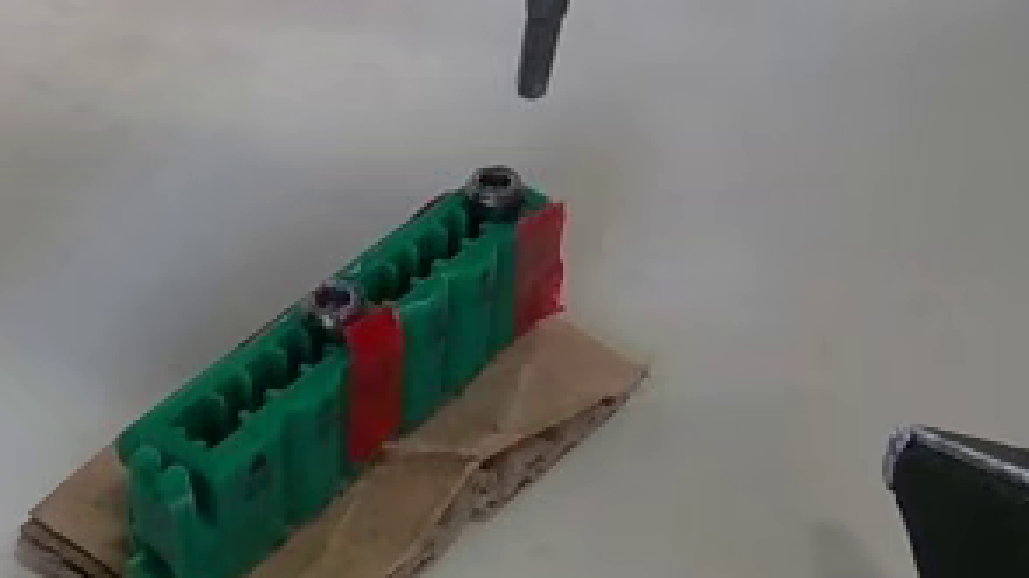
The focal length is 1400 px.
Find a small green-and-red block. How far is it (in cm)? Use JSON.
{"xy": [239, 460], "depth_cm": 10.3}
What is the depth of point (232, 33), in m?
0.174
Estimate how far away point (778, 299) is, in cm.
13.8
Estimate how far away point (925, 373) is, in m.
0.130
